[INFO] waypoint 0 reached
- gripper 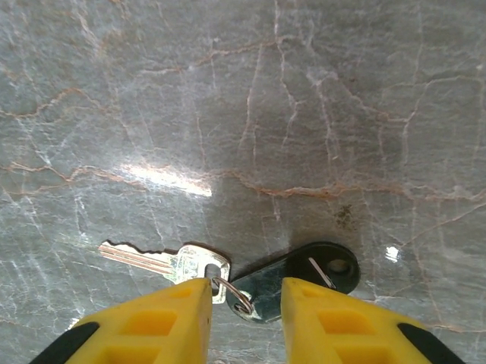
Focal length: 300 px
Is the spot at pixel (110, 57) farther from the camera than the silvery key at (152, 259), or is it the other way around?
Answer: The silvery key at (152, 259).
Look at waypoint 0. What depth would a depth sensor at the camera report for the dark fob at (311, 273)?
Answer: 9.6 centimeters.
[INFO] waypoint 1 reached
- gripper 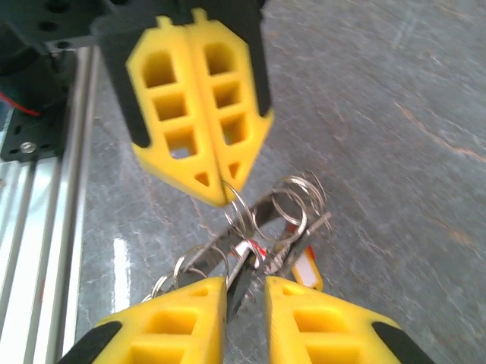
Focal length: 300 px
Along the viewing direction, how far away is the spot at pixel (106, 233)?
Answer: 29.5 centimeters.
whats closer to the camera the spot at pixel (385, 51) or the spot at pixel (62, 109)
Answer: The spot at pixel (62, 109).
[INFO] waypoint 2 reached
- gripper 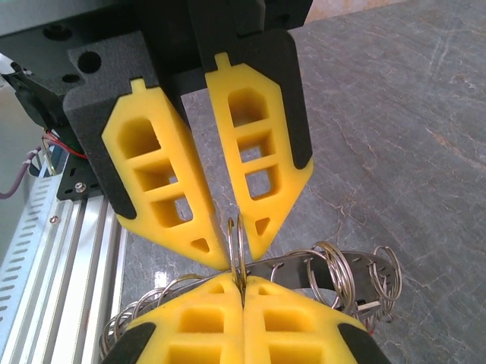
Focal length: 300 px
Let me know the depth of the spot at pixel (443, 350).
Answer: 23.0 centimeters.
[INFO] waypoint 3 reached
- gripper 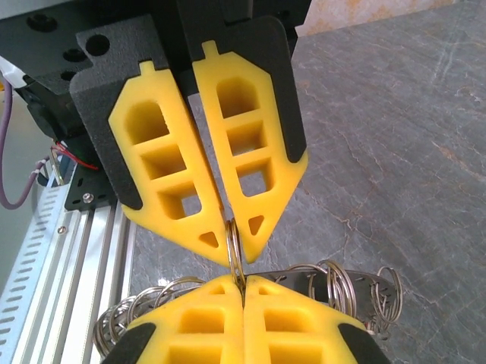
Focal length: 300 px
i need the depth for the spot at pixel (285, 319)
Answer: 7.2 centimeters.
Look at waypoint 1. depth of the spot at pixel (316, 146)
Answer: 34.8 centimeters.
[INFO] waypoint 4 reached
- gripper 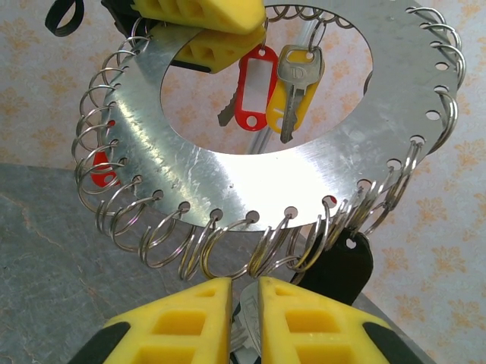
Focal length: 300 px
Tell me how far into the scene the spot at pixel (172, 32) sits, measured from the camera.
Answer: 14.6 centimeters.
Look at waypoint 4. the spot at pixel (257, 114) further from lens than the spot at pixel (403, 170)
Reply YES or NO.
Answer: YES.
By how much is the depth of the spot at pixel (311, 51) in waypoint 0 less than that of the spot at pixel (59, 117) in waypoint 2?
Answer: 27.6 centimeters.
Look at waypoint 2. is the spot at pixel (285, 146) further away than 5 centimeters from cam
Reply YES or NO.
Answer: YES.
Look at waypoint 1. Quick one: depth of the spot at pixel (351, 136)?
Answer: 35.5 centimeters.
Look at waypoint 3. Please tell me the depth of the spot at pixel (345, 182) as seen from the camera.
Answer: 35.7 centimeters.
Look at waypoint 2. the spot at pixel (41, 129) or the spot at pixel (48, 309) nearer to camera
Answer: The spot at pixel (48, 309).
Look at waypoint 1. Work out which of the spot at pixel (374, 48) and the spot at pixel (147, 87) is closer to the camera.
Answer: The spot at pixel (147, 87).
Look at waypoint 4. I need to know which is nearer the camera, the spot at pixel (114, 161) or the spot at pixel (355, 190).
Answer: The spot at pixel (355, 190).
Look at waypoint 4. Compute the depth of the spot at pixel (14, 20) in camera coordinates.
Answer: 50.2 centimeters.
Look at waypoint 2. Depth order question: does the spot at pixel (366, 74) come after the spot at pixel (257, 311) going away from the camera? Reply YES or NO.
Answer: YES.
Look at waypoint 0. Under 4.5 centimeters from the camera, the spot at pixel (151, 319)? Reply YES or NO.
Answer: NO.
